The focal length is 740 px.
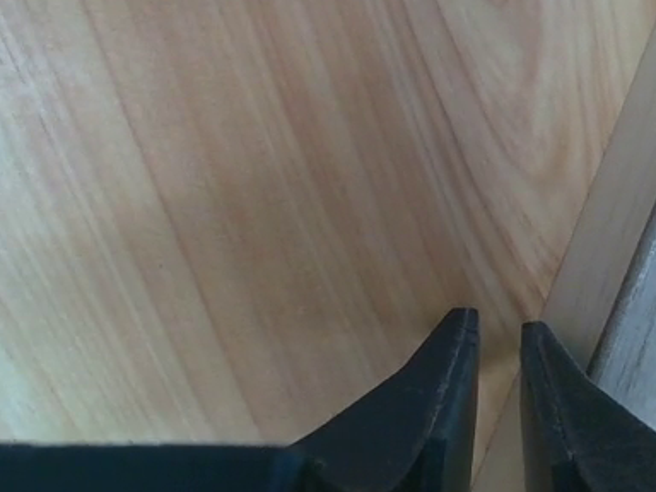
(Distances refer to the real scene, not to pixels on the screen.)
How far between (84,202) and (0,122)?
0.016 meters

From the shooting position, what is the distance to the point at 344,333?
145 mm

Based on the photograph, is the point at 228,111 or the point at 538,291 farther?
the point at 538,291

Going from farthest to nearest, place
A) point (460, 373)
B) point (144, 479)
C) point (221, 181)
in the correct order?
point (221, 181), point (460, 373), point (144, 479)

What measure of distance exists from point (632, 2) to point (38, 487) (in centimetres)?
13.7

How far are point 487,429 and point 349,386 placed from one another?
35 millimetres

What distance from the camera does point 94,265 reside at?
5.20 inches

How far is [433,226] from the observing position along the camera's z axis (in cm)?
14.2

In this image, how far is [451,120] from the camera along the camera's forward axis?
0.137m

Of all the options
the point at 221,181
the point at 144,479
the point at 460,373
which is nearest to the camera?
the point at 144,479

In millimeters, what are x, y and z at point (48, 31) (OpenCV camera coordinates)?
(-40, -32, 121)

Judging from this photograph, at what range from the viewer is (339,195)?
0.449 feet

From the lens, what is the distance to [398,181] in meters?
0.138

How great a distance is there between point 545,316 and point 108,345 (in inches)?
3.29

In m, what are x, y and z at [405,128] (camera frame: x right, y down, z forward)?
(0.015, -0.021, 0.136)

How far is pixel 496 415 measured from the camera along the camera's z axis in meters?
0.159

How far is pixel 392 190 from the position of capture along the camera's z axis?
0.139m

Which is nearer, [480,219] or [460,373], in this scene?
[460,373]

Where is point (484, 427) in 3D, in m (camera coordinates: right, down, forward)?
(0.034, 0.040, 0.159)

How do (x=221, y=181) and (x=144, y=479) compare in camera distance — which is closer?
(x=144, y=479)

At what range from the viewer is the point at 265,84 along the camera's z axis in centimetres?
12.9

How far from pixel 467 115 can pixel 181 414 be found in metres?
0.076
